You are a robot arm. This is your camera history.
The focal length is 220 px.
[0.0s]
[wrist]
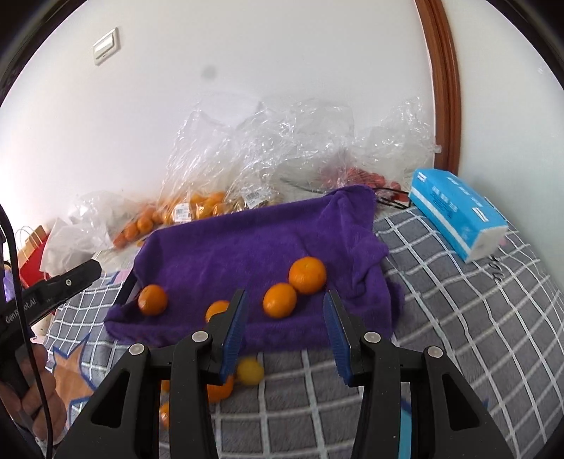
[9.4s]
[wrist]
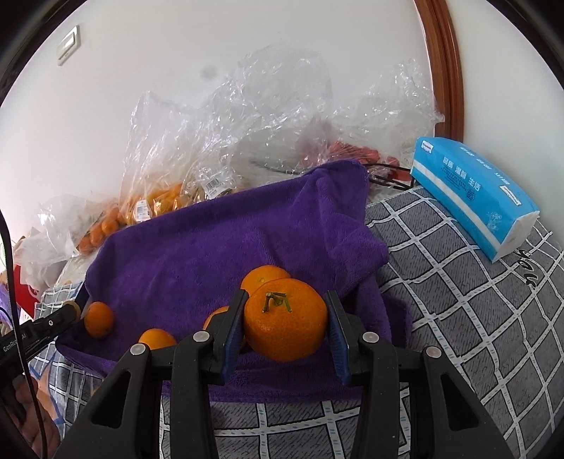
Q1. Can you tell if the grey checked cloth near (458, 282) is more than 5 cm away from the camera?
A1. yes

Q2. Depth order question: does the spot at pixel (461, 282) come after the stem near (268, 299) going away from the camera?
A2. yes

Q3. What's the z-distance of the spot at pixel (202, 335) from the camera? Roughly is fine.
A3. roughly 7 cm

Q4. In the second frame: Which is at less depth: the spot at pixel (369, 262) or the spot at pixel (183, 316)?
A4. the spot at pixel (369, 262)

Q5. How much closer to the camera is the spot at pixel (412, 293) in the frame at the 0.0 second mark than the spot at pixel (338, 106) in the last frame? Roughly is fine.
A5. 13 cm

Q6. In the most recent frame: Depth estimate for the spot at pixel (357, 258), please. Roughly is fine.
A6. roughly 13 cm

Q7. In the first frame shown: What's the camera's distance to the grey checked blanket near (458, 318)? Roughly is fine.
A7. roughly 15 cm

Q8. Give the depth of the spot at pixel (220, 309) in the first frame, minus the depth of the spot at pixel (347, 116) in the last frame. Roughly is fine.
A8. -11 cm

